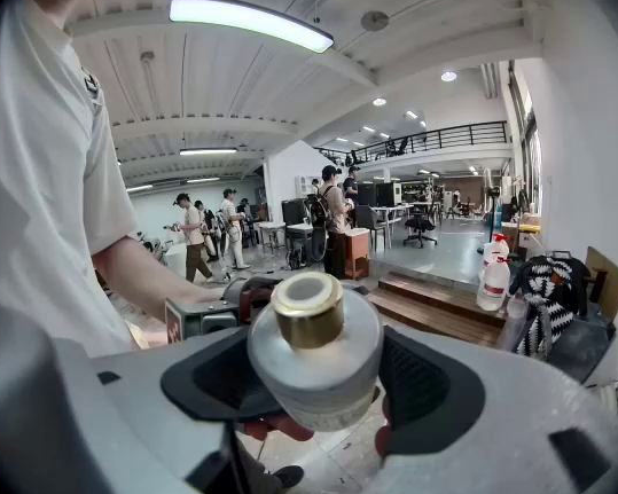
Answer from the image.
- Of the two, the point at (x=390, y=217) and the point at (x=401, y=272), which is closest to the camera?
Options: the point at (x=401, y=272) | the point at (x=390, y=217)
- the point at (x=401, y=272)
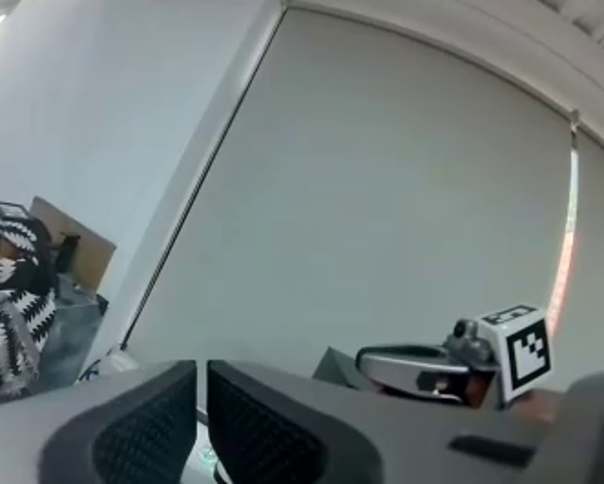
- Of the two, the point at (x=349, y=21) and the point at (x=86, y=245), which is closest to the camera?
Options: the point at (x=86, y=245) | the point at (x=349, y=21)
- the point at (x=86, y=245)
